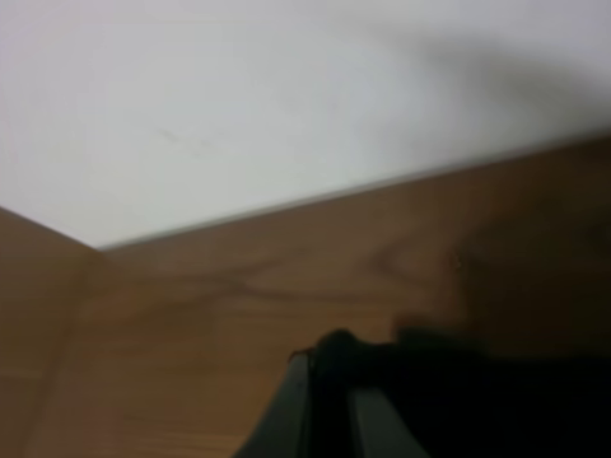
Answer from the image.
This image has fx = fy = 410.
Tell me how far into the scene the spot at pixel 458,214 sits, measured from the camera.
42.2 centimetres
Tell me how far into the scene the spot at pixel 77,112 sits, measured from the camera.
43.2 centimetres
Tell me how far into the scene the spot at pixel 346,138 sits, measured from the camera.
42.4 centimetres
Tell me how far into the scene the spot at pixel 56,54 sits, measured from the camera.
36.8 centimetres
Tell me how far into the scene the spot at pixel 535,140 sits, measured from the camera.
39.6 centimetres
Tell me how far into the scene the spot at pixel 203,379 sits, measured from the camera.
49.4 centimetres
